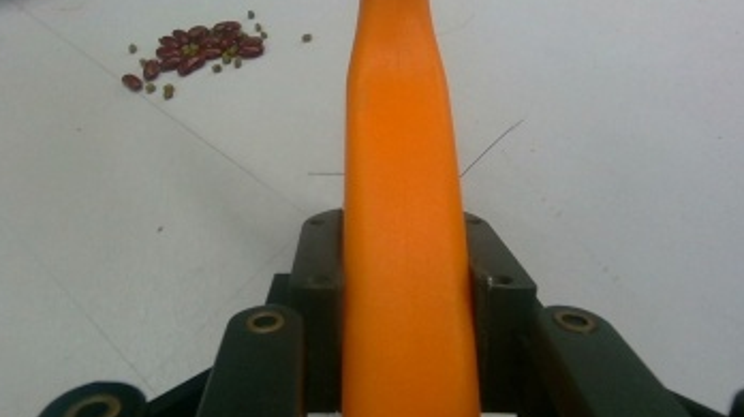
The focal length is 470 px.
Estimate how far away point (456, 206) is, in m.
0.090
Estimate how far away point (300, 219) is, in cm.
20.8
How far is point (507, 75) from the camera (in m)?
0.253
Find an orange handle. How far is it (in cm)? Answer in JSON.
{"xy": [409, 396], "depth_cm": 7.2}
